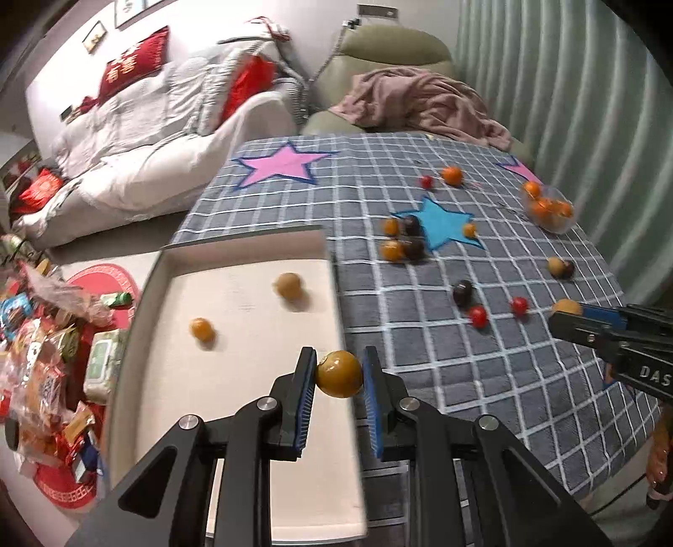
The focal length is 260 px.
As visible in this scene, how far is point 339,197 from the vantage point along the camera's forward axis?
0.376 metres

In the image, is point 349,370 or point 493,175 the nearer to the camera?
point 349,370

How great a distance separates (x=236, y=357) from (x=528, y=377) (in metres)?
0.279

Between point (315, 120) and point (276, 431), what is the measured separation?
101.8 centimetres

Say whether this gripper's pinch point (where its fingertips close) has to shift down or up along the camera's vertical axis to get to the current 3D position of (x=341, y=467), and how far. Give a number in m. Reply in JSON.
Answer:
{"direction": "down", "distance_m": 0.096}

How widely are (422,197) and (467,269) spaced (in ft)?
0.512

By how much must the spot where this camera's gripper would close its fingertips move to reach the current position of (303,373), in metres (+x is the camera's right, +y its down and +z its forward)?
(-0.014, -0.002, -0.035)

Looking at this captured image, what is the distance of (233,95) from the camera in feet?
2.696

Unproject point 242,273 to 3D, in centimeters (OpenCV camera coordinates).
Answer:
(-10.8, -1.6, 27.6)

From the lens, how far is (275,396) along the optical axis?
8.4cm

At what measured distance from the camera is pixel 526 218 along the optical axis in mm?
360

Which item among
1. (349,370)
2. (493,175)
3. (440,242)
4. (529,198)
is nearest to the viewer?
(349,370)

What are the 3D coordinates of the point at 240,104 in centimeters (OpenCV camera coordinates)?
(-41.8, -77.8, 83.9)

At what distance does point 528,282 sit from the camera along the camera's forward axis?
268 millimetres

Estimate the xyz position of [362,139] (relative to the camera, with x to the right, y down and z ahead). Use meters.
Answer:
(0.056, -0.357, 0.548)

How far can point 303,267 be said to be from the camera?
11.10 inches

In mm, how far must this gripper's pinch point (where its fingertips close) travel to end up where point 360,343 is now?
98

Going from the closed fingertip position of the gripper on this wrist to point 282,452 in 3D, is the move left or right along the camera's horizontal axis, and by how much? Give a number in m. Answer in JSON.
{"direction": "left", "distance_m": 0.017}

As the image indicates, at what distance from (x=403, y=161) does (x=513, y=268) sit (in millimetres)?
308

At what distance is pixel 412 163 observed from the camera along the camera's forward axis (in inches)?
18.13

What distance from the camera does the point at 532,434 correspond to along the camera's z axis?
15.8 centimetres

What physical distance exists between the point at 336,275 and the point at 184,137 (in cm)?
121.8

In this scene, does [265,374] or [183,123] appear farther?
[183,123]

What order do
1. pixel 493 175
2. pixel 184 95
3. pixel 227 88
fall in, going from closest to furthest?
pixel 493 175 → pixel 227 88 → pixel 184 95

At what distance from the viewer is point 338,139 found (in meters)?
0.549

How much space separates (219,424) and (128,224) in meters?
1.864
